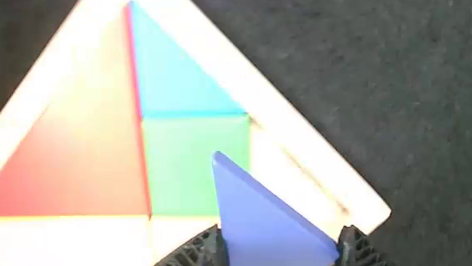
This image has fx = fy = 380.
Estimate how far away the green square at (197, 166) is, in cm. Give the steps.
Actual span ~ 3.7 cm
Endpoints: (196, 118), (200, 215)
Span in pixels = sqrt((200 - 196)**2 + (215 - 118)**2) = 97 px
Depth = focal length * actual span / span in pixels = 380 * 3.7 / 97 = 14.5 cm
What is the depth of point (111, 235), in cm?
14.9
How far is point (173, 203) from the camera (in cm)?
14.5
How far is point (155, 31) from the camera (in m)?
0.124
